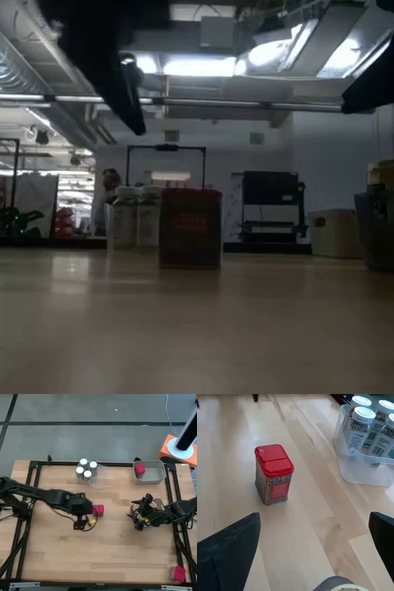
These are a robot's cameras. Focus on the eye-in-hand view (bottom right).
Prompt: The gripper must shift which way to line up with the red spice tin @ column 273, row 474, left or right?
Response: Left

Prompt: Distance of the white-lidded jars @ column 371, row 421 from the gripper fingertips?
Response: 0.330 meters

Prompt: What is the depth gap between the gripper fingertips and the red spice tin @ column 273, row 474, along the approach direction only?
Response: 0.154 meters

